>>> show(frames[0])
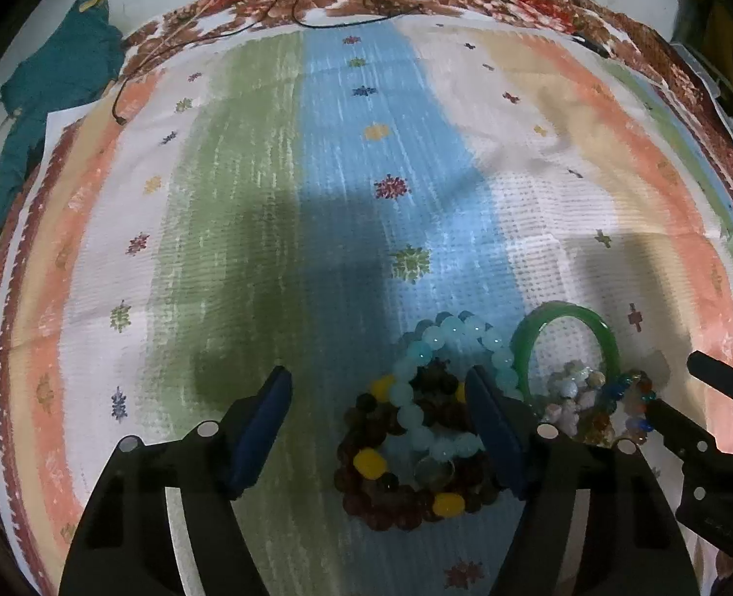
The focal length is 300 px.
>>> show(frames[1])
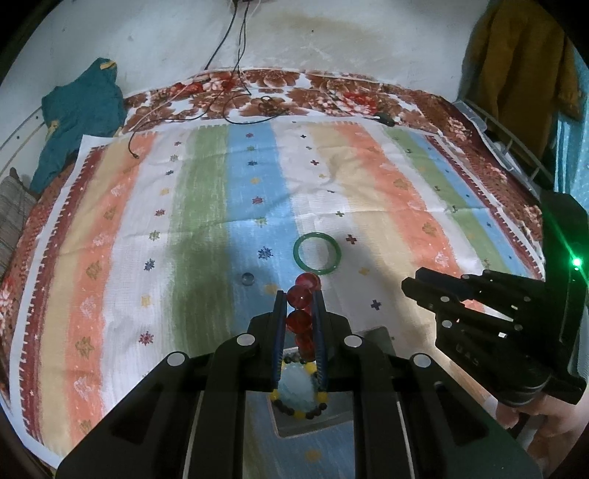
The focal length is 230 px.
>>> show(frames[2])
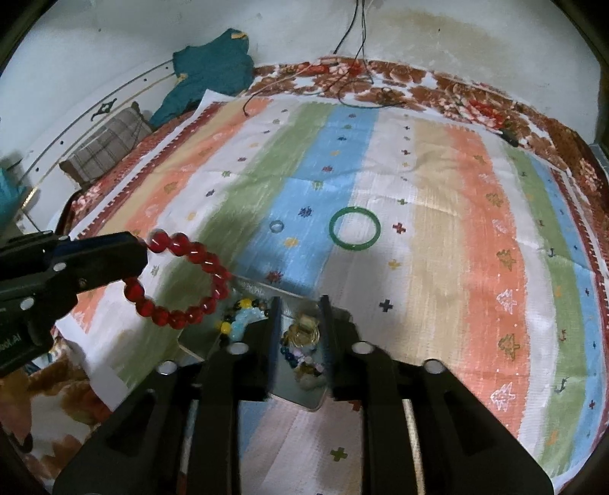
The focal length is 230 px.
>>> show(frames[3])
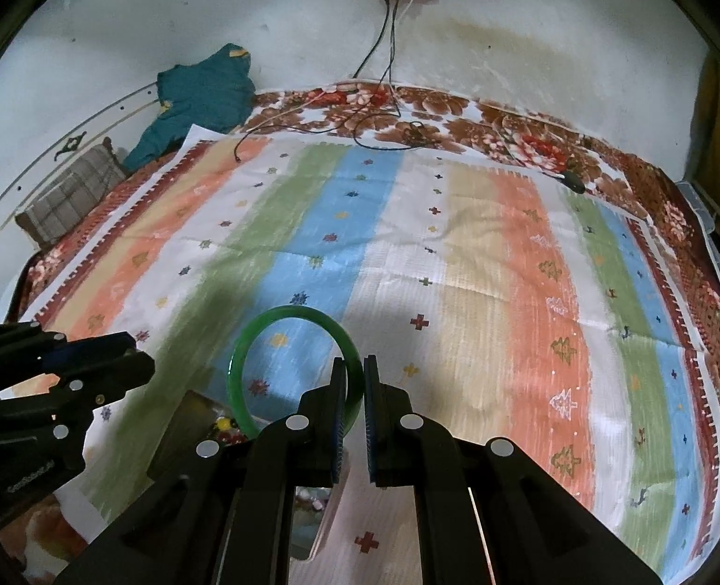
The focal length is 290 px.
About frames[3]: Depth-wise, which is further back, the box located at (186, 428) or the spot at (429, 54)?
spot at (429, 54)

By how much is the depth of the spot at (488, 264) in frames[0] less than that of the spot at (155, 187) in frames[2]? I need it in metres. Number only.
0.300

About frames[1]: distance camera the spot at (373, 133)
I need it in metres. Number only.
0.636

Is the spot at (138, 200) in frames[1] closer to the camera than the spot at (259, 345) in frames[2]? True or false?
False.

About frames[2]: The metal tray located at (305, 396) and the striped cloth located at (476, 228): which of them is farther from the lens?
striped cloth

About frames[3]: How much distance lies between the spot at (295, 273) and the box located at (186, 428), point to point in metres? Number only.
0.232

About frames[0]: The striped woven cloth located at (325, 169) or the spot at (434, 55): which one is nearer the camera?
striped woven cloth located at (325, 169)

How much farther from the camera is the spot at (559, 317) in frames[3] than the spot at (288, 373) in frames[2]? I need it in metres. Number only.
0.092

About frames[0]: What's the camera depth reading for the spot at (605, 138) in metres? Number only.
0.195

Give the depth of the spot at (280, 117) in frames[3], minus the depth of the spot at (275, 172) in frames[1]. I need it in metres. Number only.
0.286

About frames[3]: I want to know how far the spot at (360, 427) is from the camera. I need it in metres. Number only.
0.245

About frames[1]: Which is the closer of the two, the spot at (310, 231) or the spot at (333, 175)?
spot at (310, 231)

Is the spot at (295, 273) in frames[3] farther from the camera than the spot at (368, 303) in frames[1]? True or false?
True.

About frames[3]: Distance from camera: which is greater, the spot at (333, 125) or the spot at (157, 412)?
spot at (333, 125)

